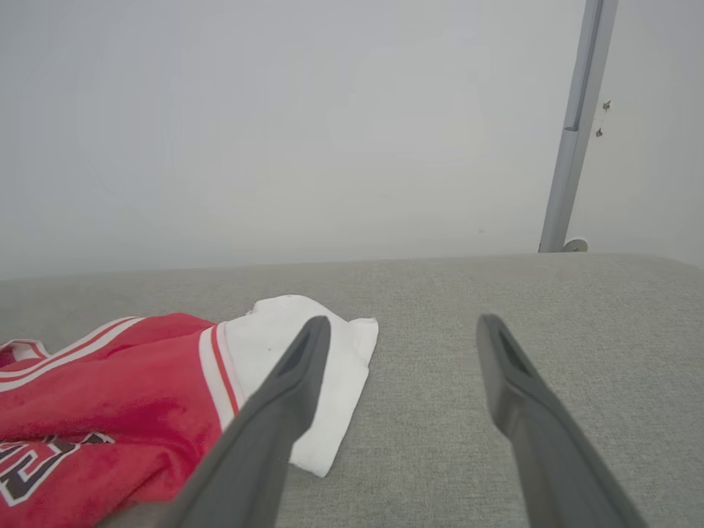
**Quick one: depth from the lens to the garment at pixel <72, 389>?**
Depth: 24 centimetres.

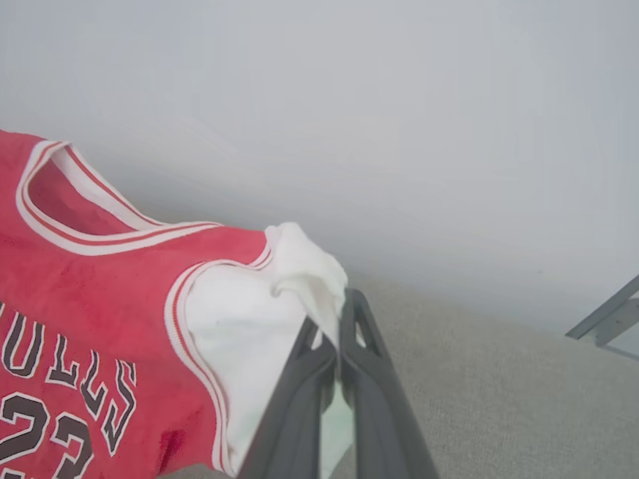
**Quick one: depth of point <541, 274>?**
Depth: 52 centimetres.

